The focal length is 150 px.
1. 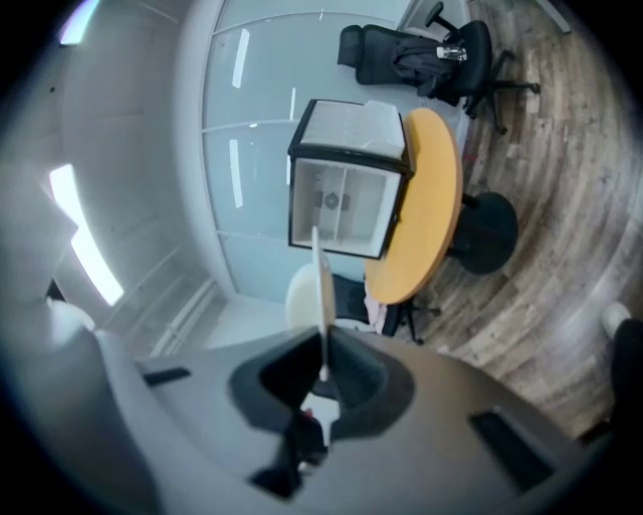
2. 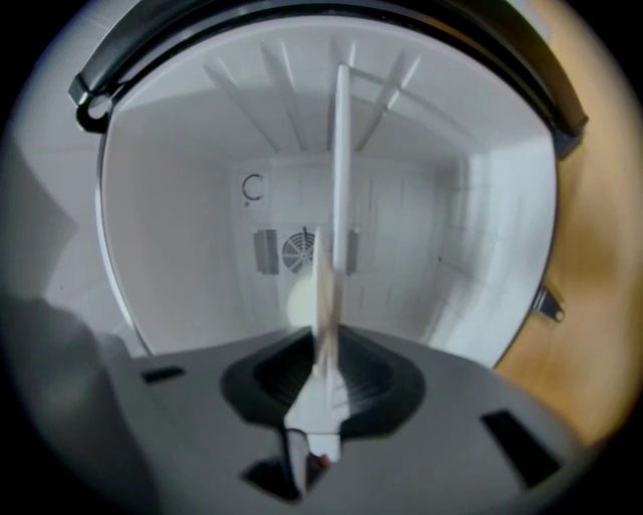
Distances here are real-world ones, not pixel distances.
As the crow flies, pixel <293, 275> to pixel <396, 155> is 27 cm.
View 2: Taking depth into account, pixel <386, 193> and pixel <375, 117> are 14 cm apart.
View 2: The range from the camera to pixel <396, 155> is 20 cm.
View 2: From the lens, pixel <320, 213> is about 24 cm away.
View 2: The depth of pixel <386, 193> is 23 cm.
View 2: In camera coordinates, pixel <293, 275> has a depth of 28 cm.
